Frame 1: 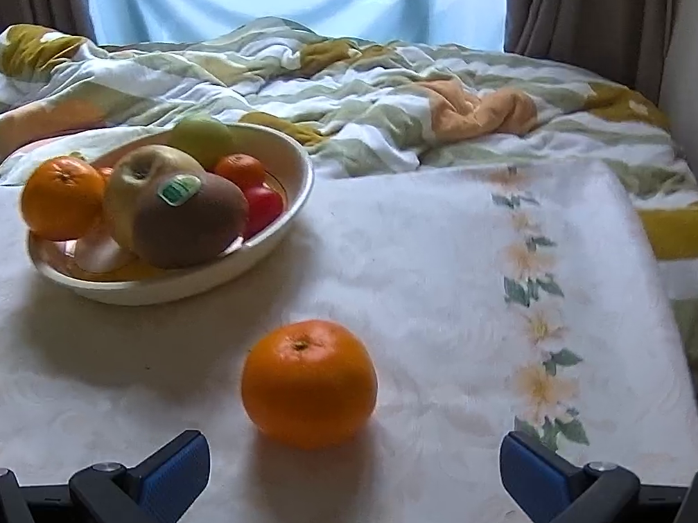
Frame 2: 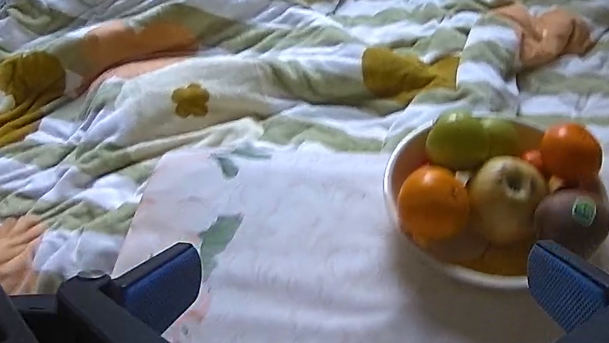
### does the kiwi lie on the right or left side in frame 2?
Right.

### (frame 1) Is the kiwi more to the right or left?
Left.

